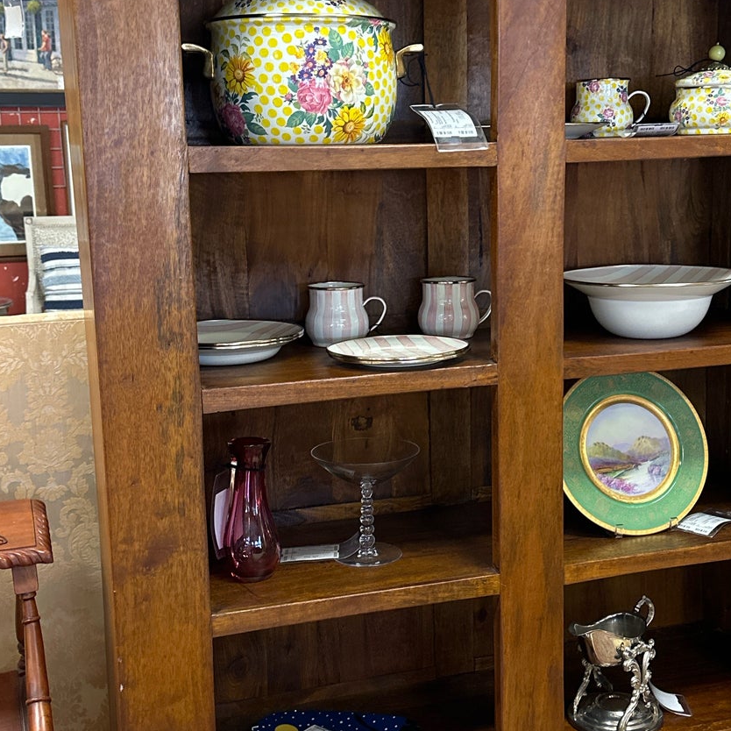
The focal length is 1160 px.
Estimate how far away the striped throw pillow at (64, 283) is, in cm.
564.1
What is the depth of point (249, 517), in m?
1.710
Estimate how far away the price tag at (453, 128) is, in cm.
163.8
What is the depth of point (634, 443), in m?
1.971
